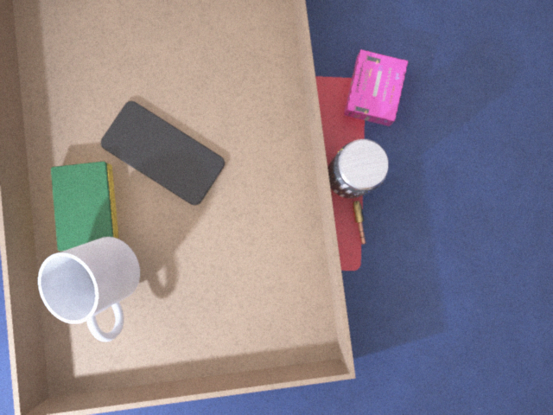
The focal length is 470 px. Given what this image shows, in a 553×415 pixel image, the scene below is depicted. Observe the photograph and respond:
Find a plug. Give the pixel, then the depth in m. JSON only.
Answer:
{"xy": [359, 219], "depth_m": 0.634}

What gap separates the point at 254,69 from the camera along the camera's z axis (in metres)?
0.66

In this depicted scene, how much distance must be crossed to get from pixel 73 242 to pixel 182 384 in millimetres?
230

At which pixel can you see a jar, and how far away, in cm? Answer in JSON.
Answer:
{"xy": [358, 169], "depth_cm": 55.1}

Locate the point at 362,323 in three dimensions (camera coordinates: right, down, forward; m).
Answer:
(0.117, 0.157, 0.638)

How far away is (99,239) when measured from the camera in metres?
0.58

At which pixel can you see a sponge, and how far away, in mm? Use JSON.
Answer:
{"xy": [84, 203], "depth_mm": 610}

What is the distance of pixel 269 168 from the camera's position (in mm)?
646

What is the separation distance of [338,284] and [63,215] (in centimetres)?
36.2

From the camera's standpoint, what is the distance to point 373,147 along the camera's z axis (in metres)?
0.55

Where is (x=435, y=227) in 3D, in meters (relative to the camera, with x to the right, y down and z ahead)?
(0.219, 0.028, 0.649)

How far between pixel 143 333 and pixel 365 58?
47.3 centimetres

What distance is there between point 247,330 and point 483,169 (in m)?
0.39

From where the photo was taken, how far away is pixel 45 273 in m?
0.54

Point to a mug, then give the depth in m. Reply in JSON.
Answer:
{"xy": [77, 284], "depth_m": 0.591}

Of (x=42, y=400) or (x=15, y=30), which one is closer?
(x=42, y=400)

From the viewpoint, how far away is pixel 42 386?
0.61 m

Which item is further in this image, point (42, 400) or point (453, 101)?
point (453, 101)

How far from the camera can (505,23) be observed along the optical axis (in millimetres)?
671

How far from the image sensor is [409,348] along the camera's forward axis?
0.64 metres
